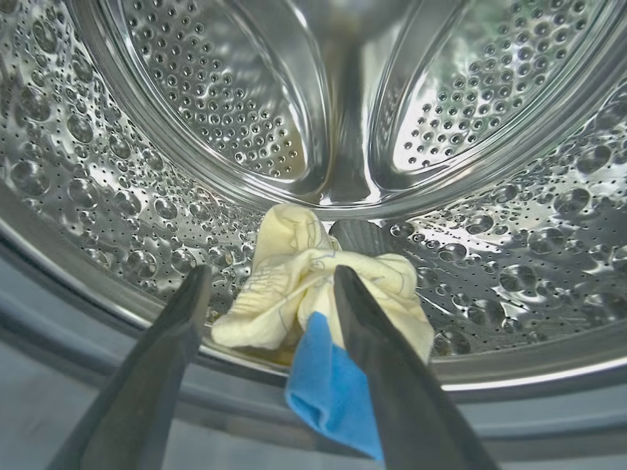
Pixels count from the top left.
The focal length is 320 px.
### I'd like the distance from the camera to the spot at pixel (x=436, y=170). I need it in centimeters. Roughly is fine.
37 centimeters.

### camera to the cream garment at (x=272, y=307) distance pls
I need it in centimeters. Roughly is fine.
16 centimeters.

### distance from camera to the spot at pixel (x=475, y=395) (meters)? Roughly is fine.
0.16 meters.

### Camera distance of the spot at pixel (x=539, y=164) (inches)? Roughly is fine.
12 inches.

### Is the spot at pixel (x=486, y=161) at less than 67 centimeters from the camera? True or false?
True.

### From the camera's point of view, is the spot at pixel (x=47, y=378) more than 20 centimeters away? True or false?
False.

